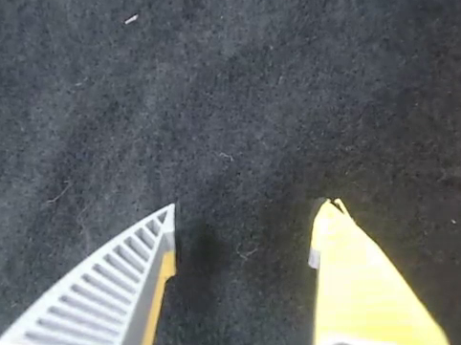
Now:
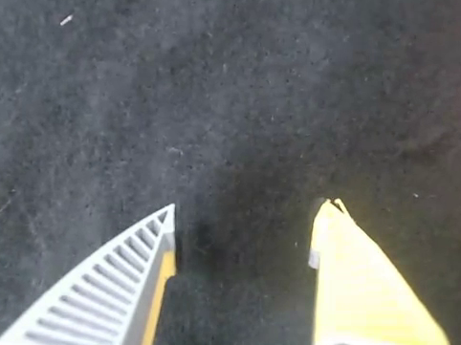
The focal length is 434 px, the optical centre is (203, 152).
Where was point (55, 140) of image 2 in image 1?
[110, 135]
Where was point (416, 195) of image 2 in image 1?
[454, 221]
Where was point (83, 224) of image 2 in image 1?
[129, 219]
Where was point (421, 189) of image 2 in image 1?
[459, 216]
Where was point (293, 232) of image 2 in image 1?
hidden
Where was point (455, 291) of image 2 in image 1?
out of view
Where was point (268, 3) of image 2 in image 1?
[330, 21]
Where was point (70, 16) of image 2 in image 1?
[135, 16]
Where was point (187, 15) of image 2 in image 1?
[251, 26]
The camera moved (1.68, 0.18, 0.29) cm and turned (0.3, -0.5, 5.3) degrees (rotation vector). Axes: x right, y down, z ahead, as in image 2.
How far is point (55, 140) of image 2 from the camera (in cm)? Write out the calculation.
In image 1: (110, 135)
Lens distortion: small
Without the rotation = (110, 135) rotated by (-0.3, 0.5, -5.3) degrees = (113, 146)
Disparity in x = 113 - 55 = 58 px
Pixels from centre = 113 - 203 = -90 px
Depth = (focal length × move right - pixels from centre × move ahead) / disparity = (434 × 1.68 - (-90) × 0.29) / 58 = (729.12 - (-26.1)) / 58 = 755.22 / 58 = 13.0 cm
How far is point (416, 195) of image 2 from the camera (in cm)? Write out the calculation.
In image 1: (454, 221)
Lens distortion: small
Without the rotation = (454, 221) rotated by (-0.3, 0.5, -5.3) degrees = (465, 200)
Disparity in x = 465 - 416 = 49 px
Pixels from centre = 465 - 203 = 262 px
Depth = (focal length × move right - pixels from centre × move ahead) / disparity = (434 × 1.68 - 262 × 0.29) / 49 = (729.12 - 75.98) / 49 = 653.14 / 49 = 13.3 cm
